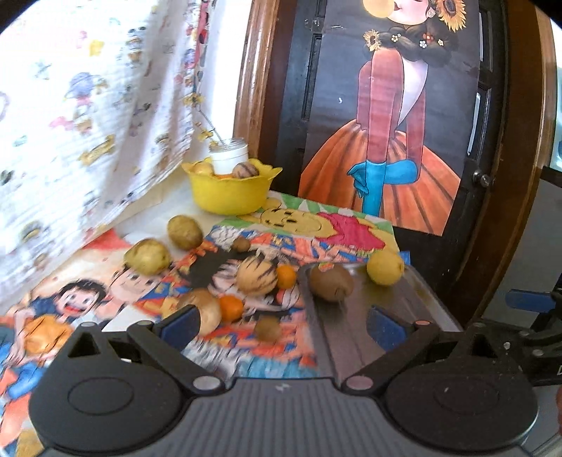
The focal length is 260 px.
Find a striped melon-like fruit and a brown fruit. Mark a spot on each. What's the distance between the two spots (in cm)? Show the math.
Striped melon-like fruit: at (255, 274), depth ≈ 31.0 cm
Brown fruit: at (331, 282), depth ≈ 31.9 cm
Difference in the image plane ≈ 9.3 cm
Depth difference = 31.9 - 31.0 = 0.9 cm
Straight-line distance = √(difference in the image plane² + depth difference²) = √(9.3² + 0.9²) = 9.3 cm
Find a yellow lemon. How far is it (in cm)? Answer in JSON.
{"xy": [385, 267], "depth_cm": 35.4}
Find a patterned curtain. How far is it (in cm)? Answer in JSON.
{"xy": [88, 123], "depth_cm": 23.2}
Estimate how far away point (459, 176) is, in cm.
78.0
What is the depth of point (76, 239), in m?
0.274
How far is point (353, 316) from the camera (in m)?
0.313
